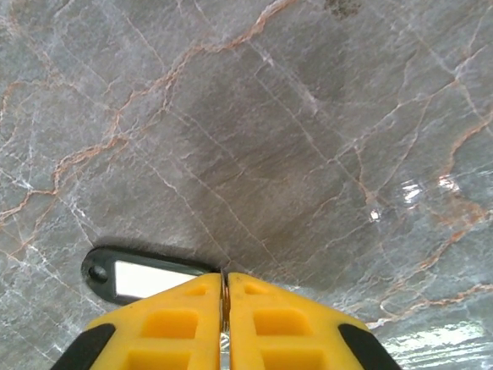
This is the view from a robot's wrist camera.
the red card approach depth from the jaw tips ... No red card visible.
black tag pixel ... <139, 276>
